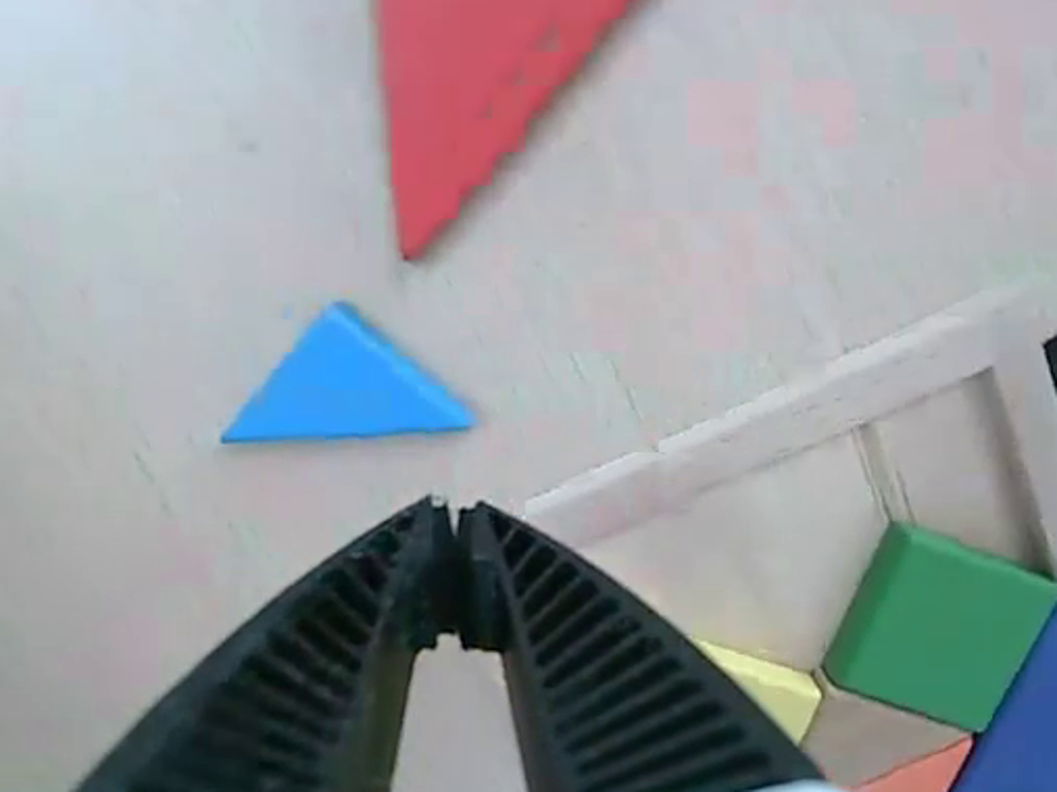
Query: How far from the small blue triangle at x=349, y=384 is the green square at x=941, y=622? Measure in cm. Digits only.
Result: 13.1
Query: width of the green square? Measure in cm. Digits only.
Result: 4.0
Query: i need the depth for the large red triangle at x=495, y=34
Measure in cm. Digits only.
Result: 16.5
Query: how far between the square wooden tray at x=776, y=422 and the large red triangle at x=495, y=34
Measure in cm. Digits only.
Result: 9.2
Query: how far away is the small blue triangle at x=349, y=384 from the camera in this shot
Measure in cm. Digits only.
Result: 17.8
